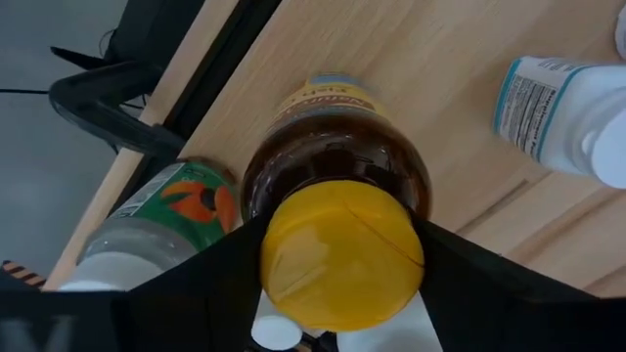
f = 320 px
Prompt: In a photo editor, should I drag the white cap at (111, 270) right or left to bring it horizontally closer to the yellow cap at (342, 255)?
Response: Right

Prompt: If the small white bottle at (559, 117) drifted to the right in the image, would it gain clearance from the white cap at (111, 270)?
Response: Yes

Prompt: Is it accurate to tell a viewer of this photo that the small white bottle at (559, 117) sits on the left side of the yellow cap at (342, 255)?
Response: No

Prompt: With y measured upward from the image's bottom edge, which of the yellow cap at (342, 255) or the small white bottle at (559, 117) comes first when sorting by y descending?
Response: The small white bottle

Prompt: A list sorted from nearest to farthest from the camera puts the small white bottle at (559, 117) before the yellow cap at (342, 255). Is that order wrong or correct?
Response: Wrong

